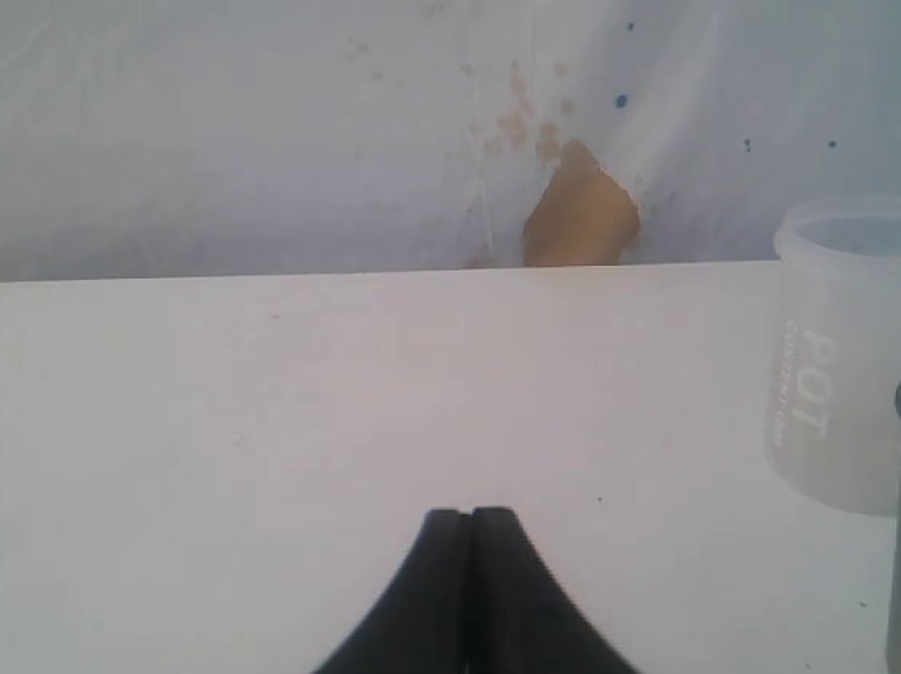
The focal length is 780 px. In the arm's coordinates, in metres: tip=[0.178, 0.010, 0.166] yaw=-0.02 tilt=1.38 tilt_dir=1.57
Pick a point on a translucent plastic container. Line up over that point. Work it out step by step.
Translucent plastic container: pixel (862, 371)
Spot straight below the gripper: below the picture
Offset right in the picture ≈ 0.182 m
Offset up in the picture ≈ 0.226 m
Picture right, in the arm's axes = (cos(yaw), sin(yaw)) = (cos(-0.02), sin(-0.02)) = (1.000, -0.020)
Picture up, in the arm's axes = (-sin(yaw), cos(yaw)) = (0.020, 1.000)
Move = offset right × picture right + offset up × picture up = 0.182 × (1.000, -0.020) + 0.226 × (0.020, 1.000) = (0.187, 0.222) m
New position = tip + move = (0.178, 0.010) + (0.187, 0.222) = (0.365, 0.232) m
Length of the move = √(0.187² + 0.222²) = 0.290 m
Already lined up (within 0.02 m)? 0.290 ≥ 0.02, so no
